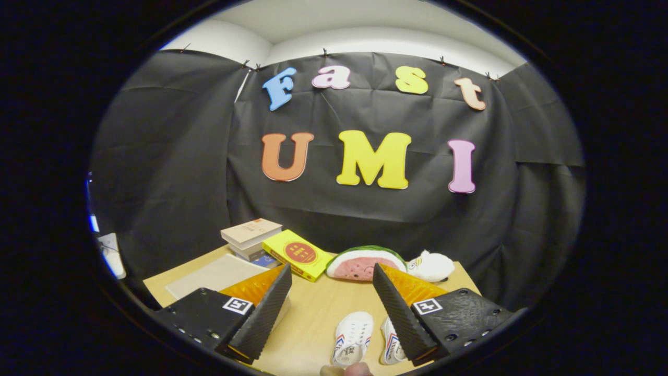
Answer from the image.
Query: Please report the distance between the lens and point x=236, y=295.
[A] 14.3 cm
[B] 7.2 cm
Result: [B] 7.2 cm
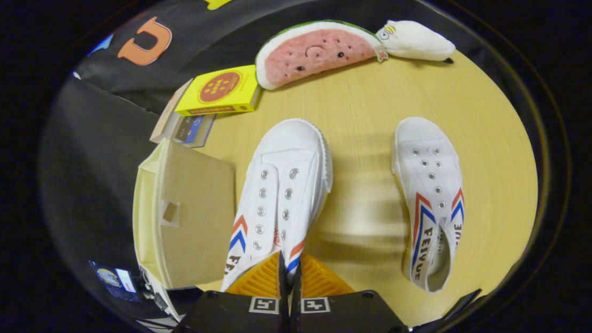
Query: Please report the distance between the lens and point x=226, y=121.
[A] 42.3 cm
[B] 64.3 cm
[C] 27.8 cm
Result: [A] 42.3 cm
